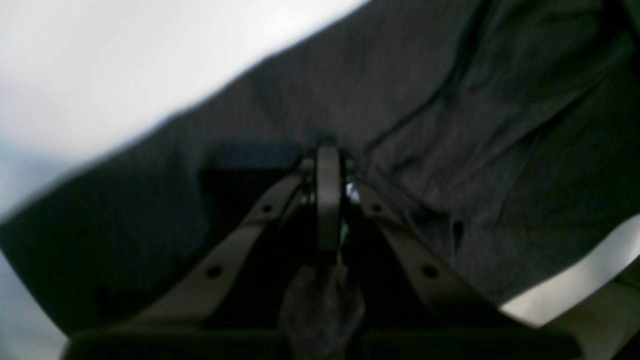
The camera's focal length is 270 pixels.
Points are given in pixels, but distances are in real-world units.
point [119, 119] to point [523, 47] straight line: 210 millimetres
Euclidean point [521, 295]–point [201, 174]: 245 millimetres
point [119, 119] camera distance: 128 millimetres
point [323, 69] observed depth: 133 millimetres
nearer to lens (point [523, 47] / point [521, 295]): Point [523, 47]
sensor-to-point [201, 174] distance: 138 millimetres
